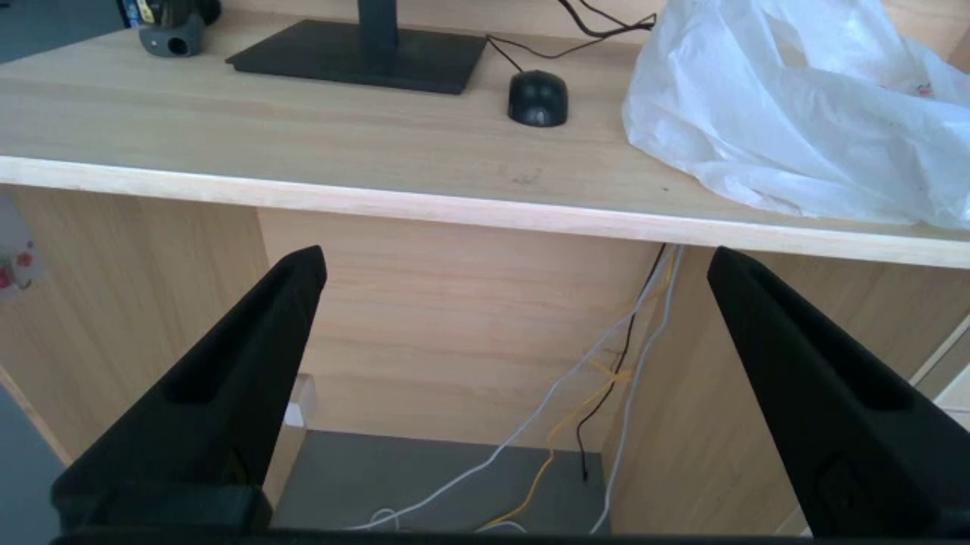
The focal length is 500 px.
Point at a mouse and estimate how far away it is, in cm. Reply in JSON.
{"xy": [537, 99], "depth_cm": 39.3}
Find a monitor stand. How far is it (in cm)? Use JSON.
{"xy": [364, 53], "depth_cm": 48.5}
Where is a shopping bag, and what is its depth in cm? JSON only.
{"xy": [788, 106], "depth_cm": 28.5}
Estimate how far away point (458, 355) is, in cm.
98.2
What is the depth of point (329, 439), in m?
1.12
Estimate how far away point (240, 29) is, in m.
0.55
